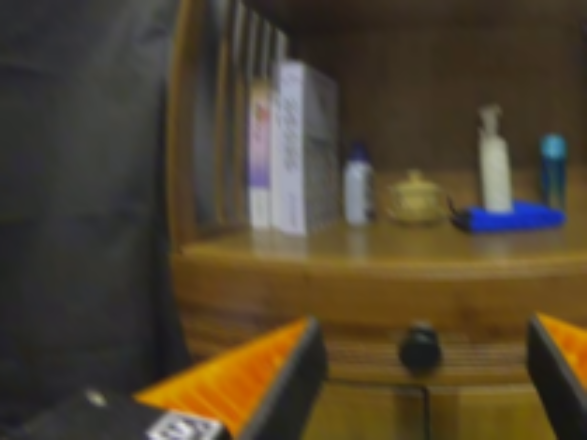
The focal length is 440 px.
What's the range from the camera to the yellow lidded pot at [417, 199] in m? 0.59 m
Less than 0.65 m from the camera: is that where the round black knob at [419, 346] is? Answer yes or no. Yes
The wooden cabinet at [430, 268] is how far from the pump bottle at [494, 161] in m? 0.29 m
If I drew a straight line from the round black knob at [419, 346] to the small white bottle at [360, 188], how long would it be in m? 0.31 m
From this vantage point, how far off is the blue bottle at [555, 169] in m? 0.54 m
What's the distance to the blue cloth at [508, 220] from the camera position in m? 0.51 m
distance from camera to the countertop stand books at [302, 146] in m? 0.55 m
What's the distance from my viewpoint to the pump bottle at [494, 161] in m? 0.58 m
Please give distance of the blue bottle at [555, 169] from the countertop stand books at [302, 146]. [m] 0.36 m
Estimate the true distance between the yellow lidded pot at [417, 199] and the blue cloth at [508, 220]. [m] 0.13 m
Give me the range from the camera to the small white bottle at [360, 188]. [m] 0.60 m
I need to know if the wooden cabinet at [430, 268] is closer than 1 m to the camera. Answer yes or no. Yes
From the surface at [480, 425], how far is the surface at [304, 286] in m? 0.25 m
